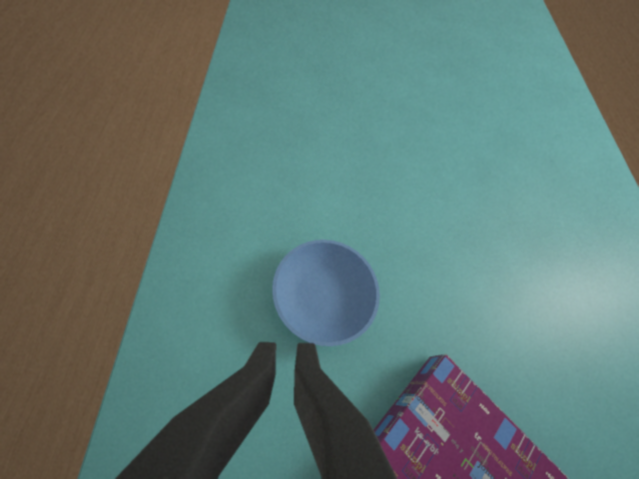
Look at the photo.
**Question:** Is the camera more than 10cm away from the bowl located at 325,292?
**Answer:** Yes.

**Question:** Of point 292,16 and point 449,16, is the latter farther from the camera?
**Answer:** Yes.

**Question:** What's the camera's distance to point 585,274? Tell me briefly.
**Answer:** Roughly 33.6cm.

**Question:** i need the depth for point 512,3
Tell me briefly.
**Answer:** Looks like 59.4cm.

